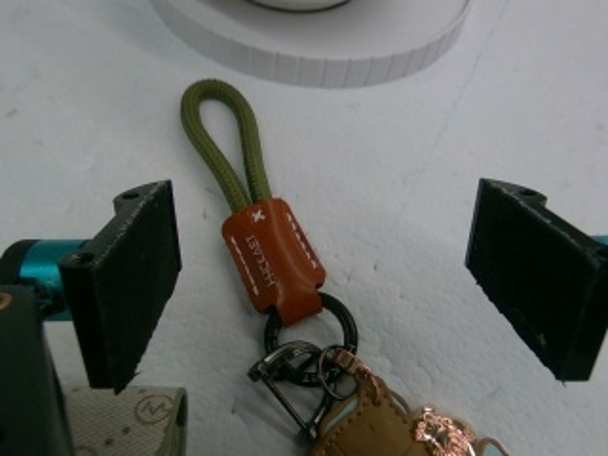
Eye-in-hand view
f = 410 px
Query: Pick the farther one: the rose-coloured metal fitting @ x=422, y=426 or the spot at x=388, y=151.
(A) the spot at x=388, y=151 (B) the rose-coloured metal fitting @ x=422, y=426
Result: (A) the spot at x=388, y=151
